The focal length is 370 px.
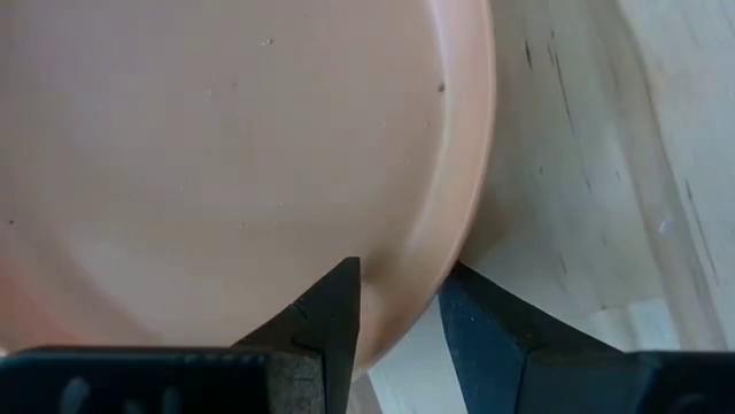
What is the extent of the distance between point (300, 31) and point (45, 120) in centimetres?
9.3

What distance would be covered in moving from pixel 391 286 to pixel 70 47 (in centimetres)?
12.9

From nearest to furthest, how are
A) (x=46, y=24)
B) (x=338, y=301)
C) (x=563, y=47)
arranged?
(x=338, y=301), (x=563, y=47), (x=46, y=24)

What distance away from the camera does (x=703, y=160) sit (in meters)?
0.094

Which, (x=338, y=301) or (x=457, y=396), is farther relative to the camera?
(x=457, y=396)

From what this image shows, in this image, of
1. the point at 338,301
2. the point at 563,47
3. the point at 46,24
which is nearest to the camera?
the point at 338,301

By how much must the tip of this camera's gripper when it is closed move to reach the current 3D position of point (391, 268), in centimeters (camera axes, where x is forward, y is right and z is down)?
(0.0, -0.4, -0.2)

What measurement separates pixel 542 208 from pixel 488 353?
0.158 feet

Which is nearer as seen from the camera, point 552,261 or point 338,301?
point 338,301

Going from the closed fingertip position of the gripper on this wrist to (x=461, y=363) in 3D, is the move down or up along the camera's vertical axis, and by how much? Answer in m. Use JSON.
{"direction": "down", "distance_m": 0.017}

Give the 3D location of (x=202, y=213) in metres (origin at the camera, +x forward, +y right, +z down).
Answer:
(0.119, -0.054, 0.001)

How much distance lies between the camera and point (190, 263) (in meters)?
0.122

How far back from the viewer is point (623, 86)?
0.095 metres

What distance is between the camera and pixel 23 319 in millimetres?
125

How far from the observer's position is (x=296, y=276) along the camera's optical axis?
0.382ft

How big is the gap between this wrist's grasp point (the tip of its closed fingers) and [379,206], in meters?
0.021

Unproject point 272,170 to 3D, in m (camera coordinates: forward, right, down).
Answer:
(0.114, -0.030, -0.012)

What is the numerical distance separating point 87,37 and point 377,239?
0.114m

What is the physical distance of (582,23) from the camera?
0.094 metres

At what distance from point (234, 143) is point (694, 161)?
0.127m

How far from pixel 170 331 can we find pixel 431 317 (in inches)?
3.45

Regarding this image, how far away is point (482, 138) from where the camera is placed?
0.094m

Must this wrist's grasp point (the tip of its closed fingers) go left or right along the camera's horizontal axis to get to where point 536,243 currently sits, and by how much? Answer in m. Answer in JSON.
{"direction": "right", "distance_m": 0.037}

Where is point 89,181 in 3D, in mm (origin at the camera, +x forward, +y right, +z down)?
(124, -95, -10)

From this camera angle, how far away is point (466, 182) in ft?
0.320

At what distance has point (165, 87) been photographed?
0.382 ft
